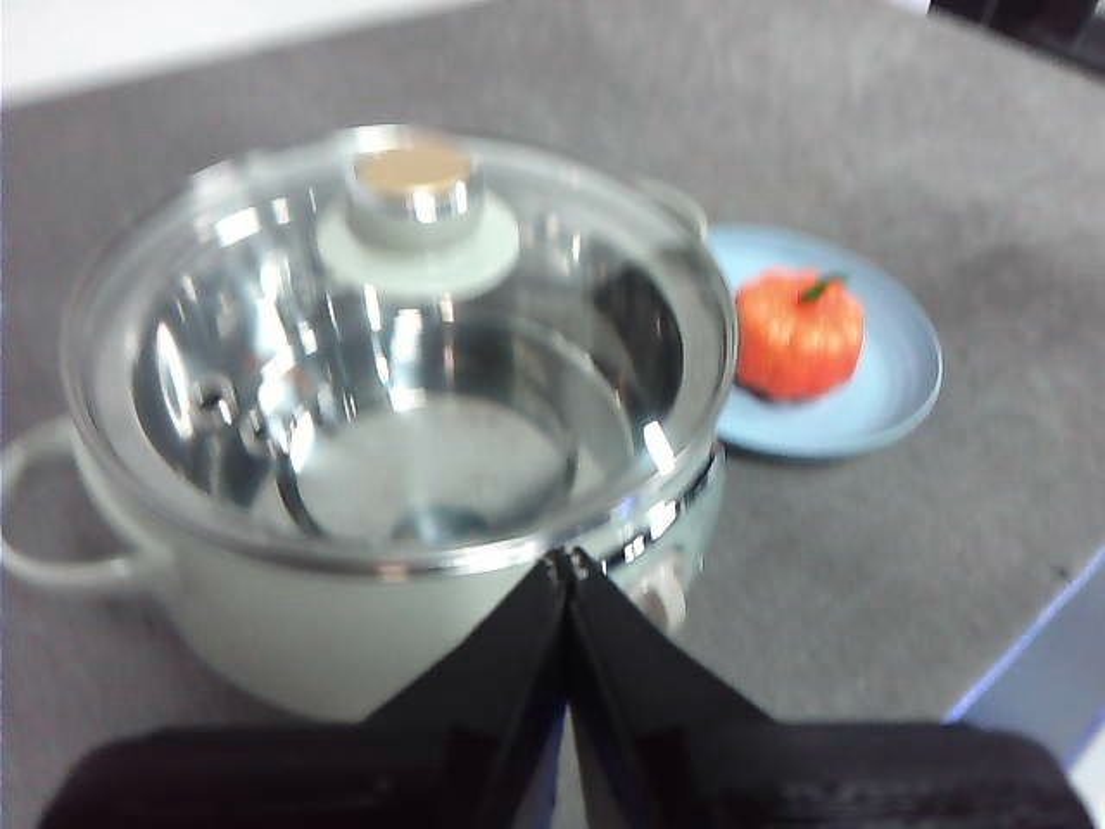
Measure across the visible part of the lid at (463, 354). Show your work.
Actual size: about 22.9 cm
Endpoints: (67, 325), (730, 374)
Size in the image = sqrt((730 - 67)^2 + (374 - 325)^2) = 665 px
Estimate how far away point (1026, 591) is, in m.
0.39
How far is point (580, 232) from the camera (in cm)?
34.2
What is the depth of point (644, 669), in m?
0.09
